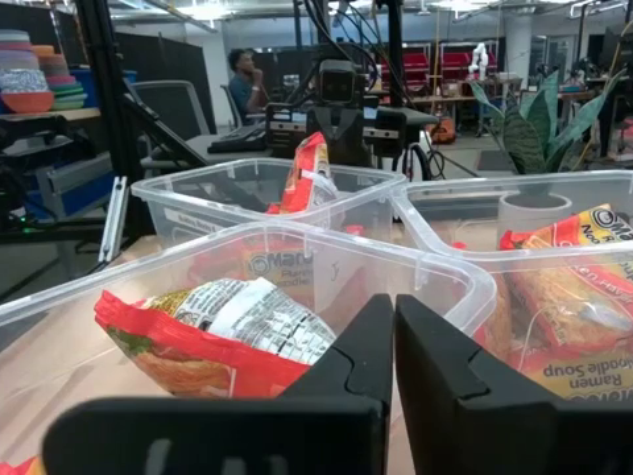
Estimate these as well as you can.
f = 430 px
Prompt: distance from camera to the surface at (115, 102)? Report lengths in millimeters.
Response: 699mm

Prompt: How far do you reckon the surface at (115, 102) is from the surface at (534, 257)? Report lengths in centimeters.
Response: 68.2cm

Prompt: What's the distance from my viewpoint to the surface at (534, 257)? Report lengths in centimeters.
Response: 22.2cm

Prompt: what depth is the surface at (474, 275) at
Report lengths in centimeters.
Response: 20.6cm

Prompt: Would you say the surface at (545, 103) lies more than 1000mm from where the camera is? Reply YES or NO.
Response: NO

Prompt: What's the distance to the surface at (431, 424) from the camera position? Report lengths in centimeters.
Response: 7.0cm

